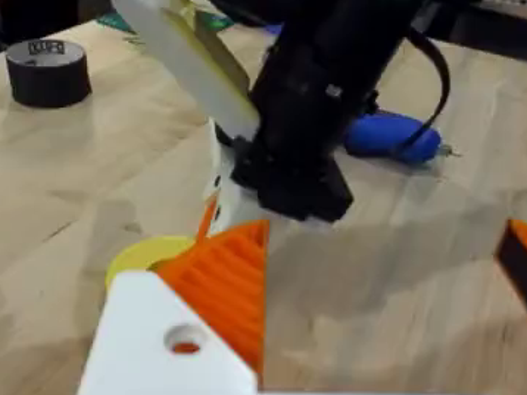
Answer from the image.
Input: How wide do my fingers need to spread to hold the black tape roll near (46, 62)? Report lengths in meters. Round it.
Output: about 0.08 m
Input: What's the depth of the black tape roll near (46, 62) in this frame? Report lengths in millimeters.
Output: about 573 mm
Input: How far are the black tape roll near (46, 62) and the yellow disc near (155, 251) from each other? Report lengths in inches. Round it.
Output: about 12 in
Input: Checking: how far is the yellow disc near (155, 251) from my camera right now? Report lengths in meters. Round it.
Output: about 0.39 m
